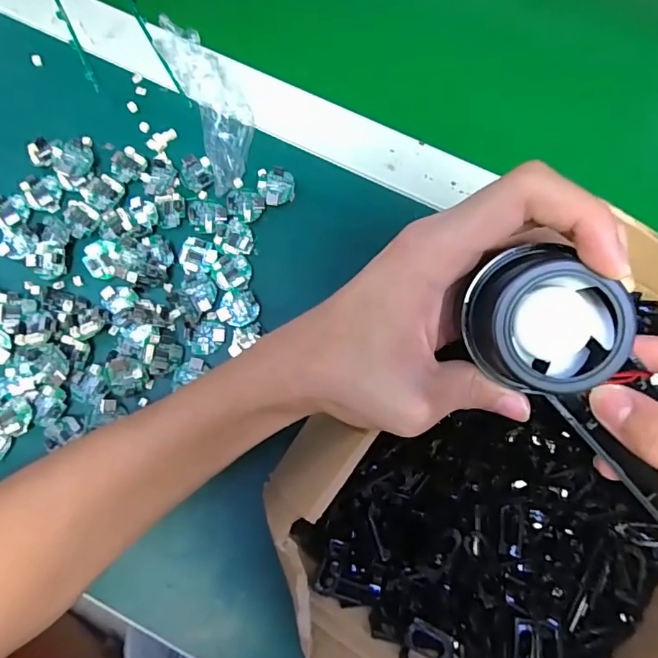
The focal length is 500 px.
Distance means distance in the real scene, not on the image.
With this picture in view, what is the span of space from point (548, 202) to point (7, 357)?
0.300m

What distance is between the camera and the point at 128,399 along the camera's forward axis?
11.44 inches

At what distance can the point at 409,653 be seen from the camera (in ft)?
0.821

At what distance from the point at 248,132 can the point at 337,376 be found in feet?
0.696

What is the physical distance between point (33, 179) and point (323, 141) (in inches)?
7.58

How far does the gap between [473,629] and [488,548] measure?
0.038m

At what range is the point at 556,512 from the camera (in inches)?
10.53

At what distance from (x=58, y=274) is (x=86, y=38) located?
0.596ft

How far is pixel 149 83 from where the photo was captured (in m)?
0.345

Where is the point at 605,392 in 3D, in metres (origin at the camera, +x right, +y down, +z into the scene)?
(0.110, 0.025, 0.203)

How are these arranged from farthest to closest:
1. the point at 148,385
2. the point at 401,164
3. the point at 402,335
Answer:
the point at 401,164, the point at 148,385, the point at 402,335

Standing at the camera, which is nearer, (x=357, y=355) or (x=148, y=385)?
(x=357, y=355)

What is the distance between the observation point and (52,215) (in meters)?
0.315

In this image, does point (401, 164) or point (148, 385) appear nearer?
point (148, 385)

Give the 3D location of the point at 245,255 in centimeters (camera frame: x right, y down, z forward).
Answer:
(-5.3, -4.7, 31.2)

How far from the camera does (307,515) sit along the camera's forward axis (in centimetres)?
22.1

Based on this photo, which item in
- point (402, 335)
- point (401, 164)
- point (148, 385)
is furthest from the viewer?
point (401, 164)

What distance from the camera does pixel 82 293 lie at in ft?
1.013

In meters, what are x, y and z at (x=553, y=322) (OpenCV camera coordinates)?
(0.082, -0.002, 0.184)

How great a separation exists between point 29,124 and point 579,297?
36.8 centimetres

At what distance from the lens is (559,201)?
158 millimetres

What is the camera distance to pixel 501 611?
0.833 feet

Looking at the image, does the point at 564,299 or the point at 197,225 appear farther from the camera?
the point at 197,225
